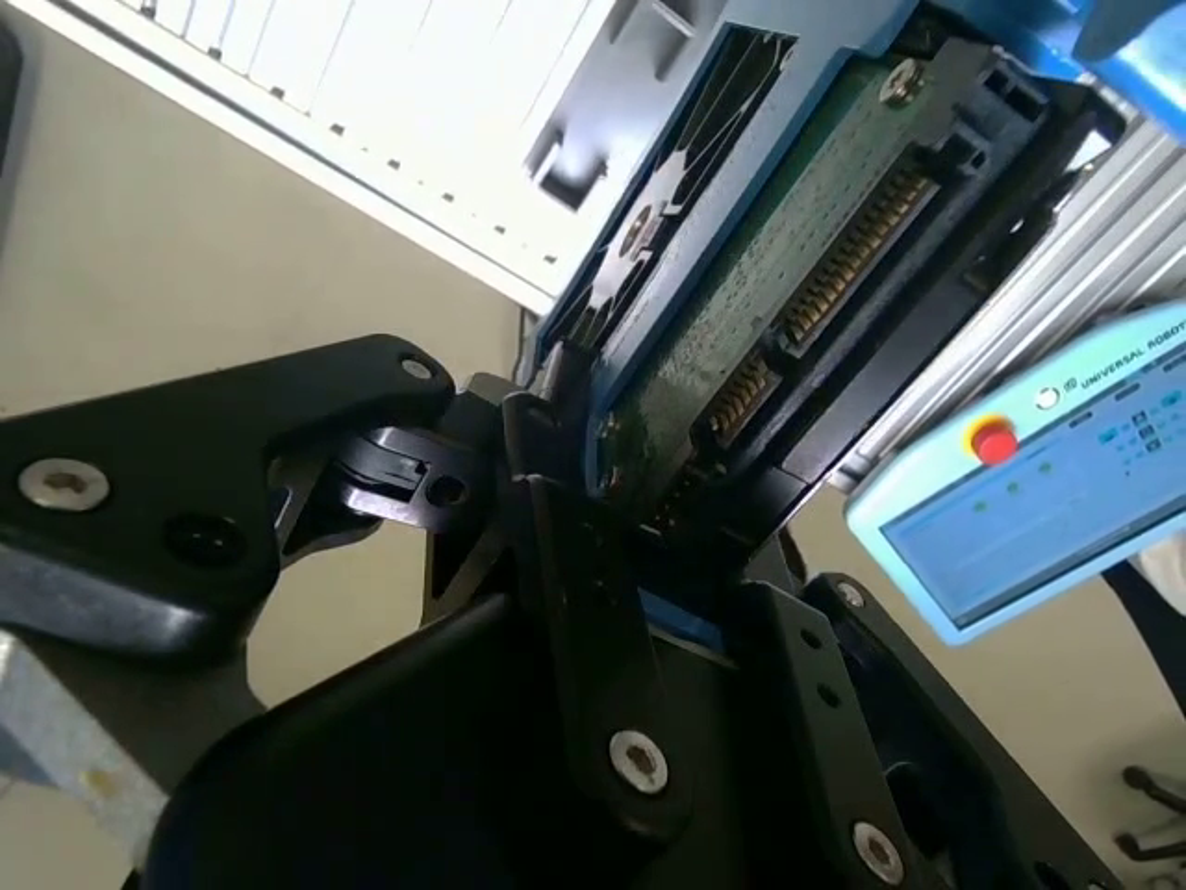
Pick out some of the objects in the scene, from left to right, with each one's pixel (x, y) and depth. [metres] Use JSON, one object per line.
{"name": "white slatted panel", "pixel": [438, 106], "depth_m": 0.469}
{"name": "aluminum profile", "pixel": [1116, 245], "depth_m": 0.508}

